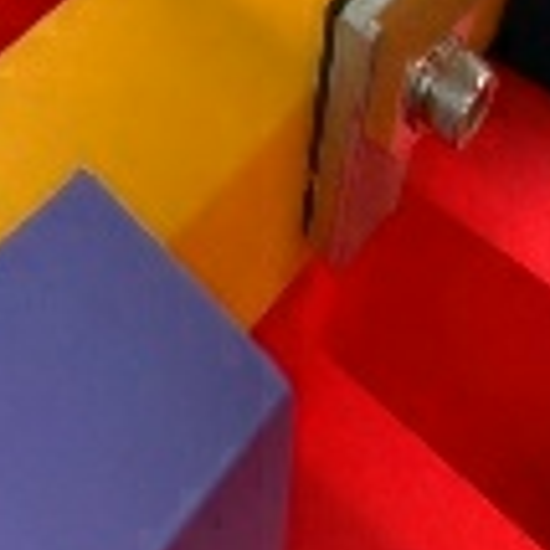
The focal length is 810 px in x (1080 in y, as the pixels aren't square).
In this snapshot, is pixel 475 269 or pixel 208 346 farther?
pixel 475 269

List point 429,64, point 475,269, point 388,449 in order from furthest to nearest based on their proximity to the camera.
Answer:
point 475,269 > point 388,449 > point 429,64

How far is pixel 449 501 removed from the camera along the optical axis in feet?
0.41

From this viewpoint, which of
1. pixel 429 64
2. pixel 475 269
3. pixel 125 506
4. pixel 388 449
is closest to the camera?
pixel 125 506

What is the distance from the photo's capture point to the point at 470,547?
0.398 feet

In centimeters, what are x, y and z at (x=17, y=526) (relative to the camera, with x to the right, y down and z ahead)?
(-2.2, 1.6, 6.7)

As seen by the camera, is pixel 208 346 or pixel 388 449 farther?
pixel 388 449

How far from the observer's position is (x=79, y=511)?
0.07 meters

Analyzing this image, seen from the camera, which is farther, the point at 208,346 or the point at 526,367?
the point at 526,367

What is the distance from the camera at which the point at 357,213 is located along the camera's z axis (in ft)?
0.42

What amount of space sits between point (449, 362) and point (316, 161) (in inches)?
2.45

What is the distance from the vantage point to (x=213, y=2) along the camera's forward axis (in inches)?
4.85

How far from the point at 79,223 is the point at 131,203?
2.2cm

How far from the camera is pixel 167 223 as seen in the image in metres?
0.10

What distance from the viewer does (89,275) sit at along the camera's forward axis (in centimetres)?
8.0

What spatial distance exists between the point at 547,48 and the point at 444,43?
6.3 centimetres

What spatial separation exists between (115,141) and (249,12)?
27 millimetres

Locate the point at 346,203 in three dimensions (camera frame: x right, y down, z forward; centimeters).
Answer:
(1.1, -0.8, 12.4)

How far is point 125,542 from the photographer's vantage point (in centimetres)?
6.6

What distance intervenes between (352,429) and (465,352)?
0.146ft

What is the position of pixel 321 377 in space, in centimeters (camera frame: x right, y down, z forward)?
(0.8, 1.3, 13.7)

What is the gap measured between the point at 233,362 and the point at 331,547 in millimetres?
55

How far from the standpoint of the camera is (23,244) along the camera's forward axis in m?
0.08
